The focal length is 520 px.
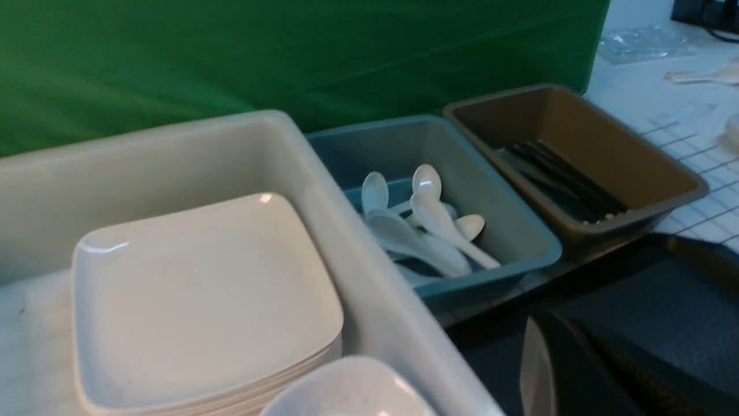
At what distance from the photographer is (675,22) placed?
1.30 meters

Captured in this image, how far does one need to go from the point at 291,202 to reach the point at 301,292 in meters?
0.12

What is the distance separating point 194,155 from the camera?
0.58 metres

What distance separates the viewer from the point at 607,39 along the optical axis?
119.7cm

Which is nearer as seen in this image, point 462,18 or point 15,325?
point 15,325

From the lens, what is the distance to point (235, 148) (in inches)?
23.51

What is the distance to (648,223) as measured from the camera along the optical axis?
0.64 metres

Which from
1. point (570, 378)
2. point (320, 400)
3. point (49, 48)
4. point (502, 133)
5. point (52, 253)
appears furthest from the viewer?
point (502, 133)

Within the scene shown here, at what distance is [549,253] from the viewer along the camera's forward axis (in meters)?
0.55

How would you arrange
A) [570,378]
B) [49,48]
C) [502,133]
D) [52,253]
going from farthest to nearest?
[502,133], [52,253], [49,48], [570,378]

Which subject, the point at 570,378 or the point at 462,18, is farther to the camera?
the point at 462,18

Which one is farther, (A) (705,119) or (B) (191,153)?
(A) (705,119)

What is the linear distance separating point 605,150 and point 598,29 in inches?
8.09

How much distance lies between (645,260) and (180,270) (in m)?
0.56

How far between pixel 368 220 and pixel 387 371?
0.24m

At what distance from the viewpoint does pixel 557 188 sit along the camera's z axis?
30.01 inches

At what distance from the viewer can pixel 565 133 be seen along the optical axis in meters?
0.82

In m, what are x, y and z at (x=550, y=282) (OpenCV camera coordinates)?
(0.213, 0.081, 0.623)

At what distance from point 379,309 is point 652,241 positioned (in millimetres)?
434

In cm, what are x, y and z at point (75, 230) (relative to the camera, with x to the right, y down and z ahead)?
(-32.2, 1.8, 57.1)

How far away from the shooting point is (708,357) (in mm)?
557

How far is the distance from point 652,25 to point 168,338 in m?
1.32

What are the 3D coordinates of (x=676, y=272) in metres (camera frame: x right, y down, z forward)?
(0.377, 0.072, 0.649)
